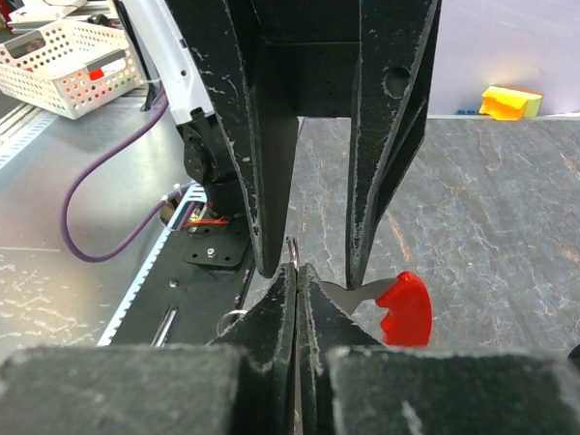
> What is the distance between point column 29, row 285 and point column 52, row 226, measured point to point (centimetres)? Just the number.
10.1
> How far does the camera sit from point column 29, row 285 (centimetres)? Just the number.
48.6
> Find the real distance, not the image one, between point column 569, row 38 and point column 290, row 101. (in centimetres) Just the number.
62.2
